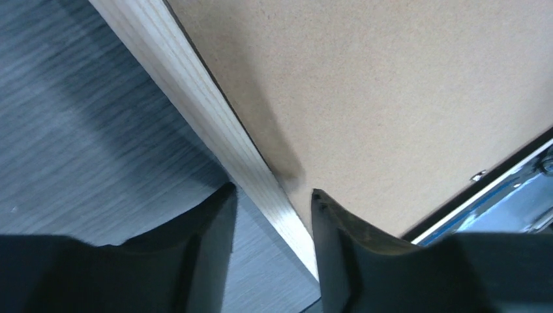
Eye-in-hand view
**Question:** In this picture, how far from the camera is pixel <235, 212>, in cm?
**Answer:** 16 cm

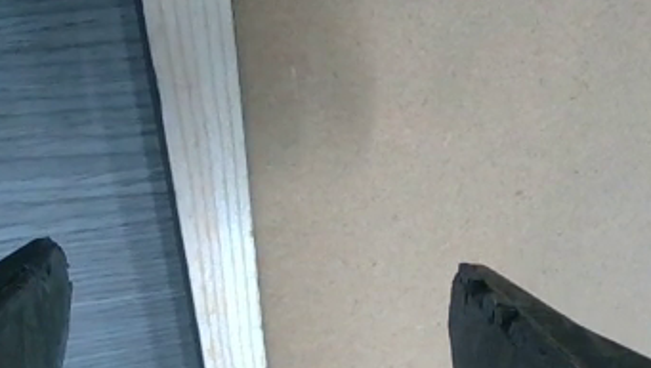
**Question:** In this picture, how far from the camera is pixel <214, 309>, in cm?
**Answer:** 18 cm

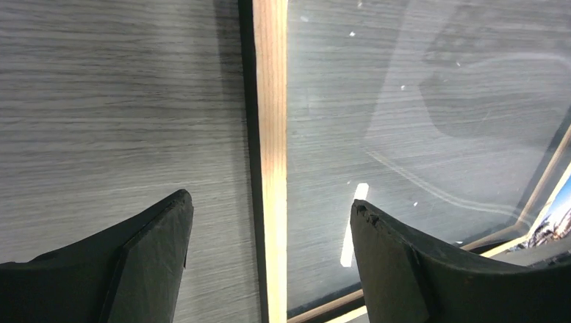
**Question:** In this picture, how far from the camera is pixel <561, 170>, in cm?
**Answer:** 36 cm

